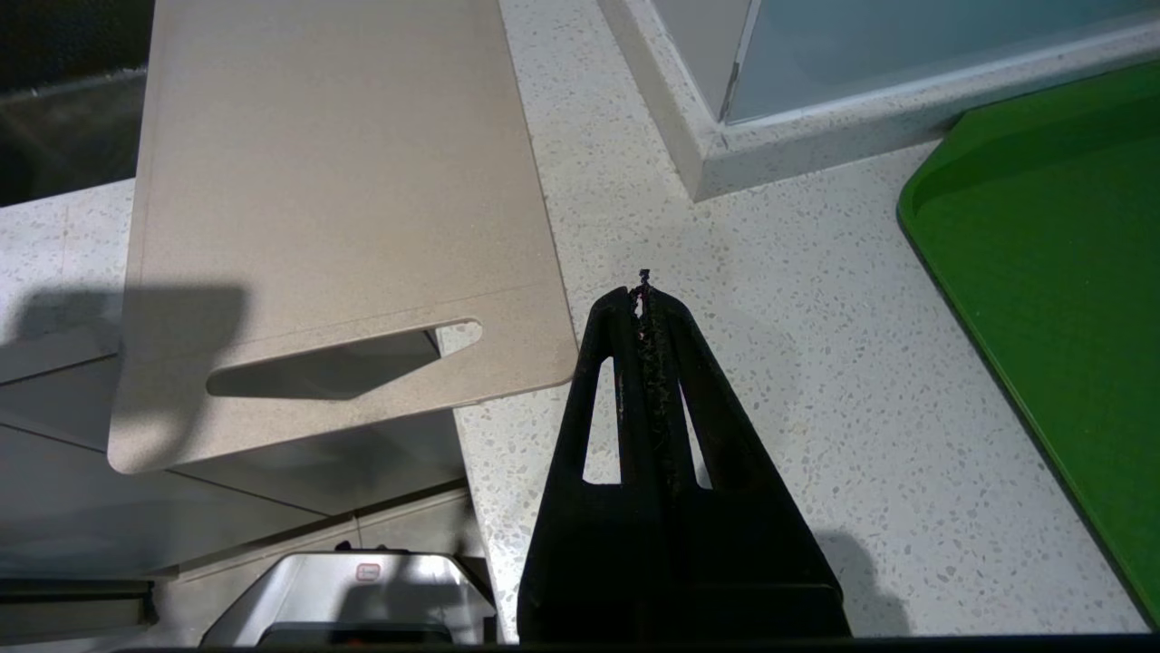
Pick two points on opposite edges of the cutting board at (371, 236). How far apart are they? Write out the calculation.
True span ≈ 25.2 cm
Opposite edges: (130, 236), (551, 236)
Apparent span = 551 − 130 = 421 px
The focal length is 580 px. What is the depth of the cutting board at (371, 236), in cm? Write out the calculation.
Distance = focal length × true span / apparent span = 580 × 25.2 / 421 = 34.7 cm
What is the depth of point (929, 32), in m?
0.307
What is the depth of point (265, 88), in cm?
39.2
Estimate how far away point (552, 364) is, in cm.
30.8
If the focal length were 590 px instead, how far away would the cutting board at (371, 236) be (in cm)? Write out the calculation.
Distance = focal length × true span / apparent span = 590 × 25.2 / 421 = 35.3 cm
